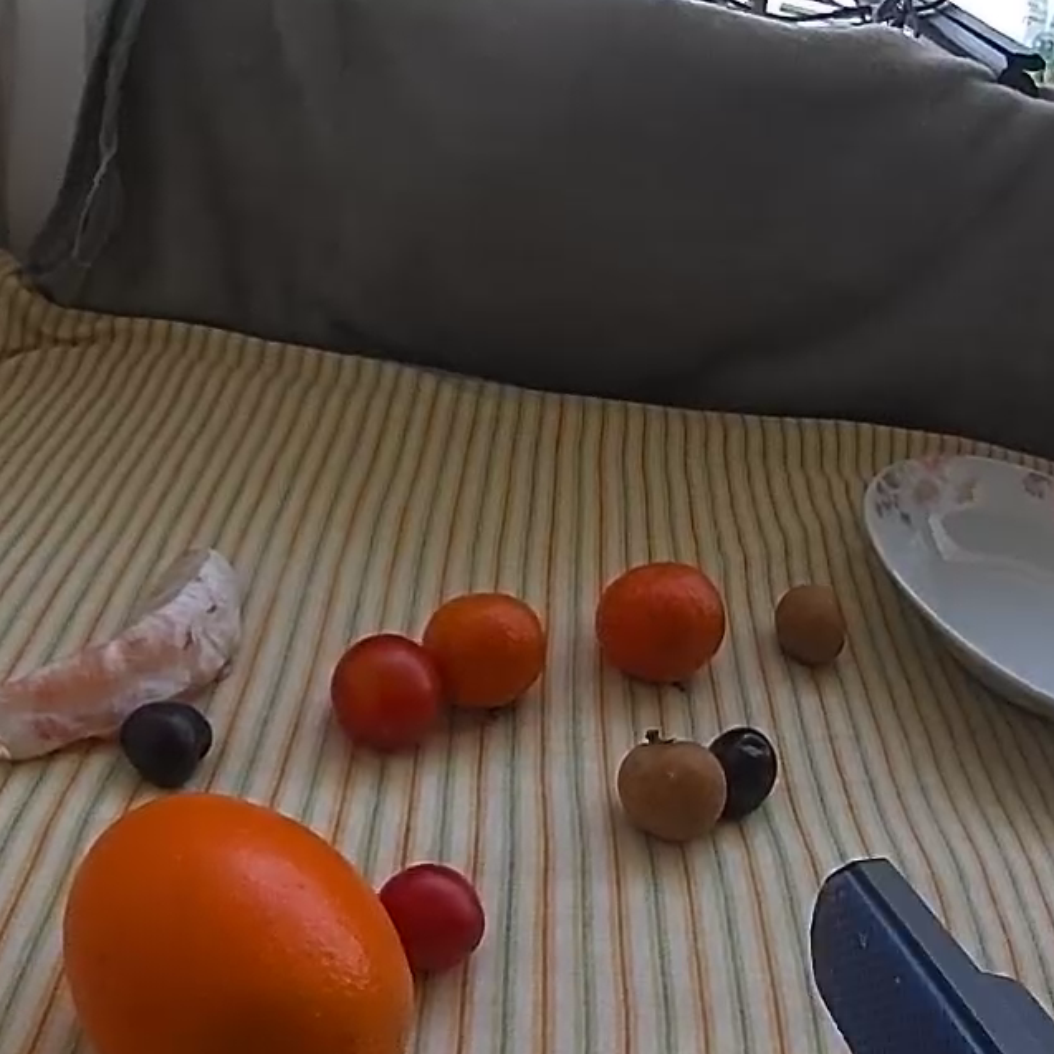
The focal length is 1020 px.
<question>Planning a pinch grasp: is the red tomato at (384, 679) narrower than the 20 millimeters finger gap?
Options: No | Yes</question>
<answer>No</answer>
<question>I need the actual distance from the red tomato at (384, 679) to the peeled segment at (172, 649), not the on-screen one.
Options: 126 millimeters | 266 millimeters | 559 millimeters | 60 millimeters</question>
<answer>60 millimeters</answer>
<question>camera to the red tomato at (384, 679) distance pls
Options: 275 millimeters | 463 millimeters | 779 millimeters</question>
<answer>275 millimeters</answer>
